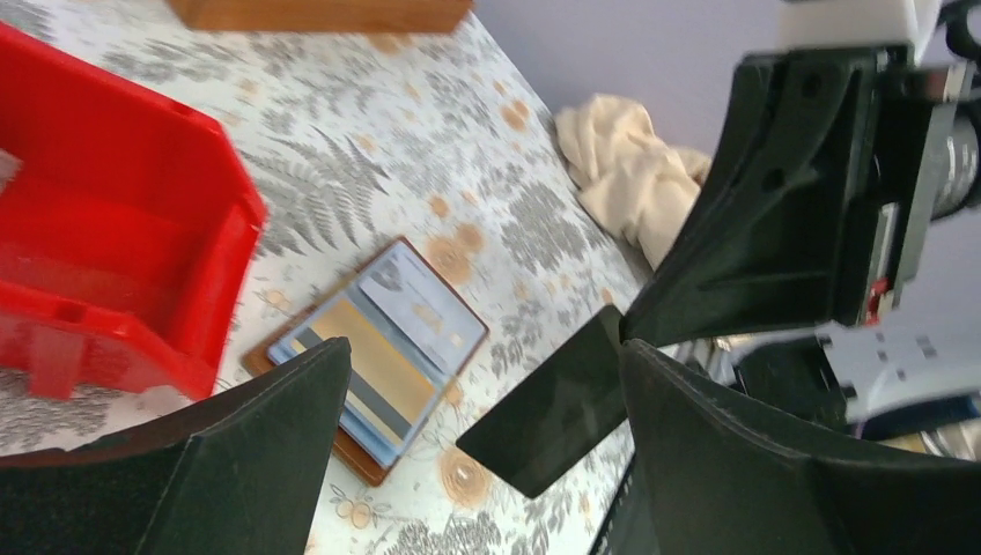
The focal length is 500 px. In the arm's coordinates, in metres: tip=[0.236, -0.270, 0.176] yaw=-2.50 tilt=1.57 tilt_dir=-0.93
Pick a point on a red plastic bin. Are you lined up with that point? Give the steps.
Red plastic bin: at (134, 211)
Where the gripper would land if it went straight down: (287, 488)
Error right in the image: about -0.120 m
Error up in the image: about 0.118 m
Image right, in the arm's axes = (cos(yaw), sin(yaw)) = (cos(-2.50), sin(-2.50)) = (-0.801, -0.598)
Image up, in the arm's axes = (-sin(yaw), cos(yaw)) = (0.598, -0.801)
Move = error right * image right + error up * image up = -0.120 * (-0.801, -0.598) + 0.118 * (0.598, -0.801) = (0.167, -0.023) m
Goal = tip + move = (0.236, -0.270) + (0.167, -0.023) = (0.403, -0.293) m
Length of the move = sqrt(0.167^2 + (-0.023)^2) = 0.169 m
Lined up (within 0.02 m)? 0.169 >= 0.02, so no
